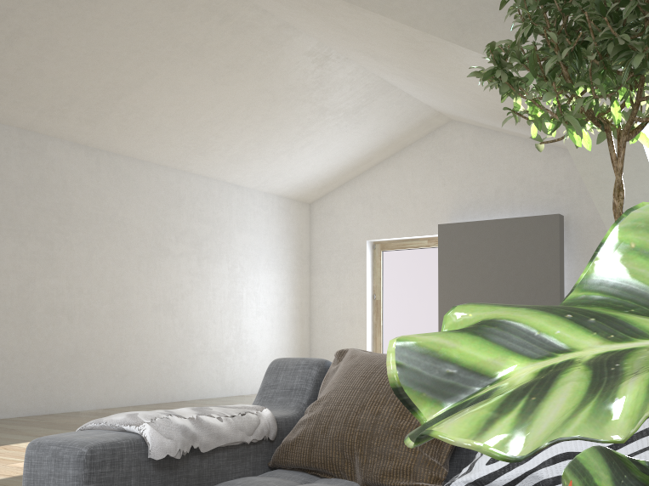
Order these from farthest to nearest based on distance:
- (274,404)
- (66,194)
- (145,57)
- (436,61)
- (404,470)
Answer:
(66,194), (145,57), (436,61), (274,404), (404,470)

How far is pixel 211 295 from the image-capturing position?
31.3 feet

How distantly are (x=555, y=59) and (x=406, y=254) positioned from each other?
28.4 ft

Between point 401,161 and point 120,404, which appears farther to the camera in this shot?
point 401,161

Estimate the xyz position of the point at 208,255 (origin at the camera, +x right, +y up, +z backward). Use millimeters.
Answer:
(-1443, -163, -9570)

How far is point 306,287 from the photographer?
443 inches

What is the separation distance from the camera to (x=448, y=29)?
5.63 m

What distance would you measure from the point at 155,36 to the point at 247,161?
2851 millimetres

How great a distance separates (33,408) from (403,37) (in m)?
4.88

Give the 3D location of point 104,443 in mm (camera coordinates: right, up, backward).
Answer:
(-450, -409, -1535)

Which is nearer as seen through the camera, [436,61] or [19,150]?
[436,61]

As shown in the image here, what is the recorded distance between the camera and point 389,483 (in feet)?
5.37

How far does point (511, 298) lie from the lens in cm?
920

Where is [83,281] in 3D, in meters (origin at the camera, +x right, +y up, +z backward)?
(-2.50, -0.41, -7.99)

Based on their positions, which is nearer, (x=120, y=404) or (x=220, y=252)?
(x=120, y=404)

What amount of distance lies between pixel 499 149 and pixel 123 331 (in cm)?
520

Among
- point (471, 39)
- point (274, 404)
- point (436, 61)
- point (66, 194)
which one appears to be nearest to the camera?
point (274, 404)

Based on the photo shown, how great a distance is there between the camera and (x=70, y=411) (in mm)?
7694

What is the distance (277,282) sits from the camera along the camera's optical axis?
10.7 meters

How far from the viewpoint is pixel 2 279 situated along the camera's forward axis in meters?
7.24

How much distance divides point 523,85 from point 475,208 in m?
7.51

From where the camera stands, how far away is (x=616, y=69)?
1995mm

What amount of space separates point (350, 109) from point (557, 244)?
116 inches
